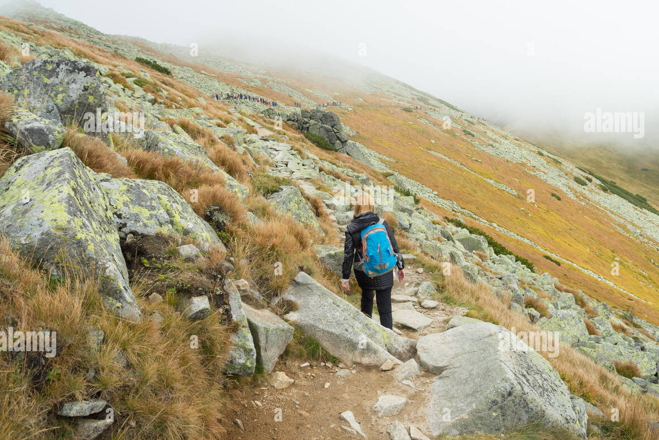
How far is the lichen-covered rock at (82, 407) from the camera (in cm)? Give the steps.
Edge pixels: (58, 412), (105, 406)
Actual size ≈ 36.7 cm
Size in the image = √((105 − 58)² + (412 − 406)²) = 47 px
Focal length ≈ 340 px
Depth = focal length × actual size / size in the image = 340 × 36.7 / 47 = 265.5 cm
